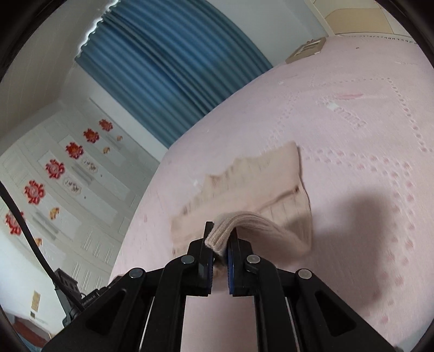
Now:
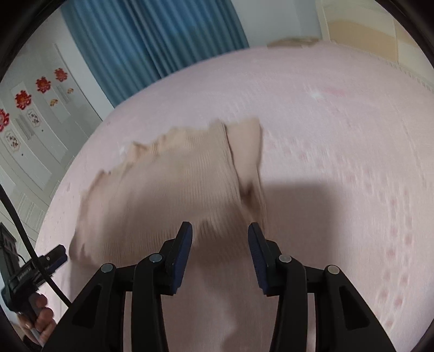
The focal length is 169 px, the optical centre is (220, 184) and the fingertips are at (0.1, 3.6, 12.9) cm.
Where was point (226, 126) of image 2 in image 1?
[275, 150]
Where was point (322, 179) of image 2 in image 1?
[341, 173]
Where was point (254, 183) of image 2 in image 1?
[300, 189]
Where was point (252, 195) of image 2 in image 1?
[299, 198]
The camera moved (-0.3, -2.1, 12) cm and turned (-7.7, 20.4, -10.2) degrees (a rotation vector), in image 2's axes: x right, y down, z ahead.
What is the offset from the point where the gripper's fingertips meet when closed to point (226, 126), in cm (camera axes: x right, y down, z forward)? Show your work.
Same point in image 1: (275, 150)
Lens distortion: small
Corrected for the turn = (275, 150) rotated by (7.7, -20.4, 10.2) degrees = (221, 133)
Shift in y = 133 - 126 = 7 px, too small to triangulate
Depth by eye ≈ 29.2 cm
Right of the camera ≈ 1.2 cm
Down from the camera ≈ -10.5 cm
From the fingertips = (right, down, depth) - fingertips = (1.2, -10.5, 29.2) - (0.1, 3.6, 12.9) = (1.1, -14.1, 16.3) cm
Would closing now pinch that exact spot? no
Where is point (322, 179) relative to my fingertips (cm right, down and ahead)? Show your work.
Same point in image 1: (341, 173)
Lens distortion: too large to triangulate
Depth by eye ≈ 17.5 cm
Right of the camera ≈ 12.2 cm
Down from the camera ≈ -0.6 cm
From the fingertips = (right, down, depth) - fingertips = (12.2, -0.6, 17.5) - (0.1, 3.6, 12.9) = (12.1, -4.2, 4.6) cm
Would closing now pinch that exact spot? no
